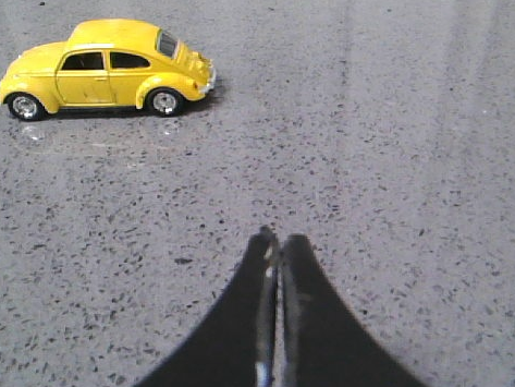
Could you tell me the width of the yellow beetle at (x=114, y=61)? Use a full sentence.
In reality, the yellow beetle at (x=114, y=61) is 4.6 centimetres wide.
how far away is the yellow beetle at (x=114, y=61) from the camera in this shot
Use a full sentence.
The range from the camera to the yellow beetle at (x=114, y=61) is 26.6 centimetres.
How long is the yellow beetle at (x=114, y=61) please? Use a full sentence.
In the real world, the longest dimension of the yellow beetle at (x=114, y=61) is about 10.5 centimetres.
